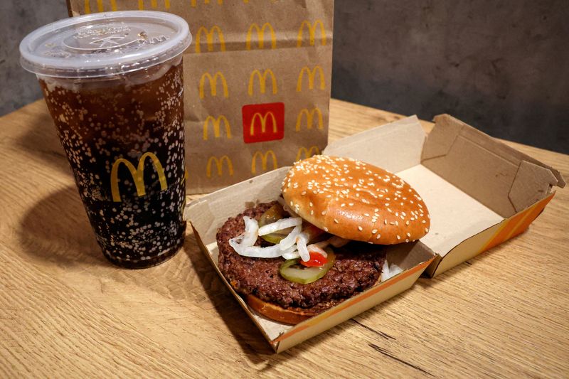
Question: Estimate how far pixel <265, 193> lies from the beef patty located at <291, 294> in the physical scene. Roughly is fine.
Answer: 10 centimetres

Question: please estimate depth for the hamburger
Roughly is fine.
Answer: 38 centimetres

Question: If I drew a straight line from the hamburger located at <318, 236> to the plastic cup located at <120, 124>, how long would it be? Roughly is fine.
Answer: 14 centimetres

Question: is the camera less than 67 centimetres away from the beef patty located at <291, 294>
Answer: Yes

